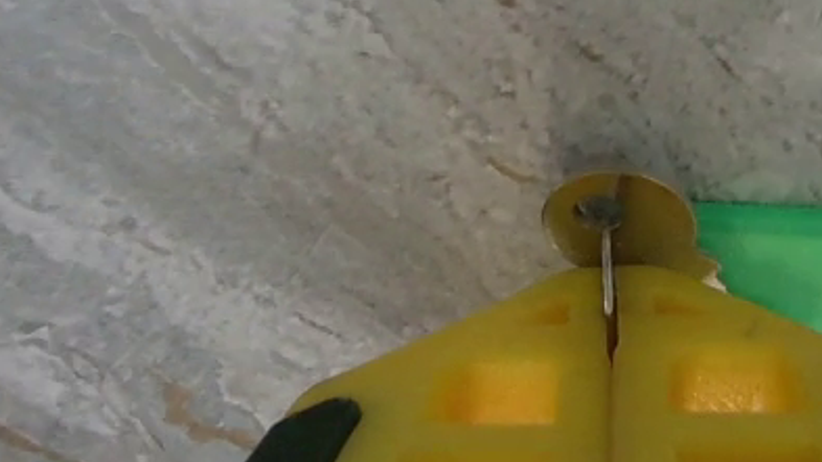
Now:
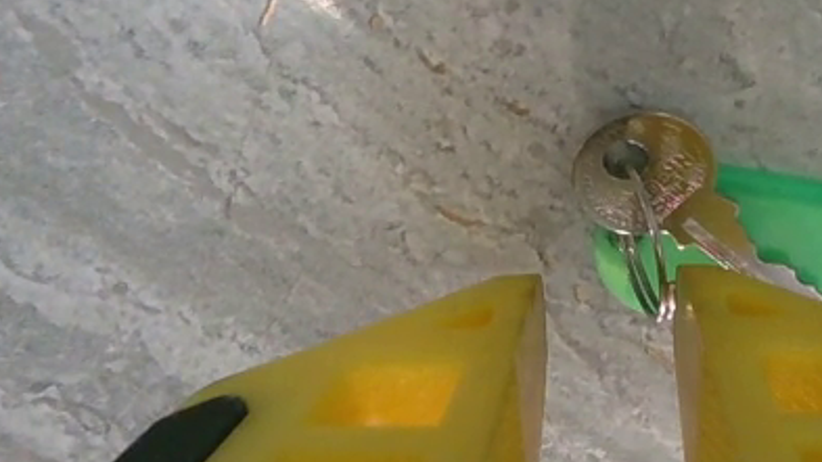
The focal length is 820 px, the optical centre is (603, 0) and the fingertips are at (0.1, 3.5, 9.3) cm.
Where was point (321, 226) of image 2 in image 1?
[357, 171]
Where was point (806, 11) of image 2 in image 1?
out of view
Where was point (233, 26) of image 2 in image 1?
out of view
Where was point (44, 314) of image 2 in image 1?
[42, 247]
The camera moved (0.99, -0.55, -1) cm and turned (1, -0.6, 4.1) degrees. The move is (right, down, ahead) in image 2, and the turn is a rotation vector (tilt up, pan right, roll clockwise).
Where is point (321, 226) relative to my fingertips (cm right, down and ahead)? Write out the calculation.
Match in image 1: (357, 171)
Lens distortion: small
With the camera's turn undone = (357, 171) rotated by (-1, 0.6, -4.1) degrees = (379, 202)
Parallax in x = 379 - 321 = 58 px
Pixels from centre = 379 - 603 = -224 px
Depth = (focal length * move right - pixels from centre * move ahead) / parallax = (820 * 0.99 - (-224) * (-1)) / 58 = (811.8 - 224) / 58 = 587.8 / 58 = 10.1 cm
Right of the camera = (x - centre x) * depth / focal length = (321 - 603) * 10.1 / 820 = -3.5 cm
Down from the camera = (y - centre y) * depth / focal length = (226 - 0) * 10.1 / 820 = 2.8 cm
From the fingertips = (right, down, depth) - fingertips = (-3.5, 2.8, 10.1) - (0.1, 3.5, 9.3) = (-3.6, -0.7, 0.8) cm
Between the fingers? maybe
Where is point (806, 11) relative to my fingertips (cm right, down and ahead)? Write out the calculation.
Match in image 1: out of view, so can't triangulate
Depth: about 9.1 cm
Right of the camera = (x - centre x) * depth / focal length = (806 - 603) * 9.1 / 820 = 2.3 cm
Down from the camera = (y - centre y) * depth / focal length = (11 - 0) * 9.1 / 820 = 0.1 cm
From the fingertips = (right, down, depth) - fingertips = (2.3, 0.1, 9.1) - (0.1, 3.5, 9.3) = (2.2, -3.4, -0.2) cm
Between the fingers? no
